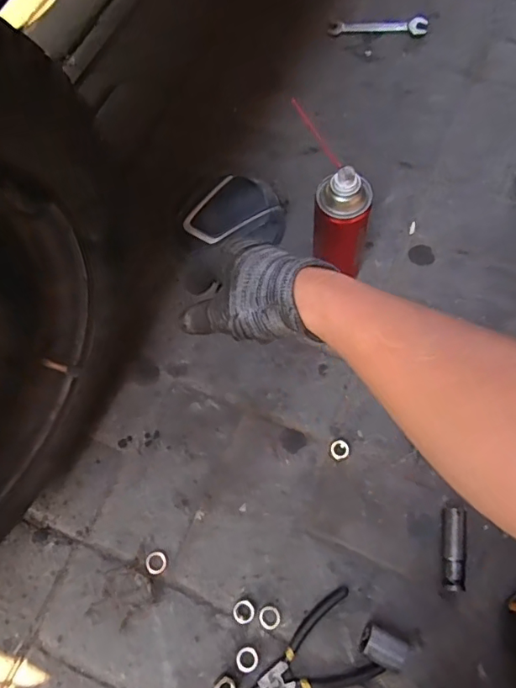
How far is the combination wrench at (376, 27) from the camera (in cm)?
81.0
